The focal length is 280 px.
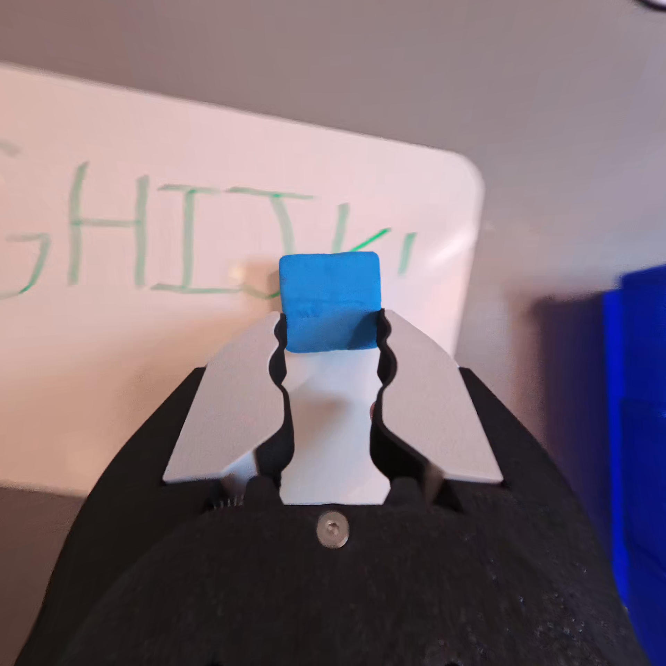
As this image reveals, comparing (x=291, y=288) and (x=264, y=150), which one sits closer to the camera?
(x=291, y=288)

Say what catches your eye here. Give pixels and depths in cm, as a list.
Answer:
- grey table (360, 72): 15.6 cm
- green writing (141, 231): 15.6 cm
- blue bin (638, 432): 13.5 cm
- whiteboard (180, 151): 15.5 cm

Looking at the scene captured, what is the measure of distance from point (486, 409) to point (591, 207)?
16.7cm

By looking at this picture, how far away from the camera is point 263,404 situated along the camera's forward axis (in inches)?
3.11

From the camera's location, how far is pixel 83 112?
15.2 centimetres

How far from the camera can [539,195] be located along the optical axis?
162 millimetres

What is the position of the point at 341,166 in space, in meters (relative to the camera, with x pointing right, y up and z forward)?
(0.005, 0.094, 0.158)

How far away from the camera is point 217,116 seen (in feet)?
0.51

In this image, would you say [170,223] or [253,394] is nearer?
[253,394]

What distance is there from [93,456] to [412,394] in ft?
0.62

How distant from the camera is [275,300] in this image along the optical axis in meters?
0.16

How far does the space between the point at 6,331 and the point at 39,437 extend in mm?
63

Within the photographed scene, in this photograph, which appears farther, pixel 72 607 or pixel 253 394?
pixel 253 394

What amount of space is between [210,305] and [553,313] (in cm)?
20.1

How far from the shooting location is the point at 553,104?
0.16 m

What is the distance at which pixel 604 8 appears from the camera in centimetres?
15.7

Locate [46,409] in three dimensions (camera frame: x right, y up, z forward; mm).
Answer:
(-164, -44, 160)

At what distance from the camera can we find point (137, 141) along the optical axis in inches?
6.06
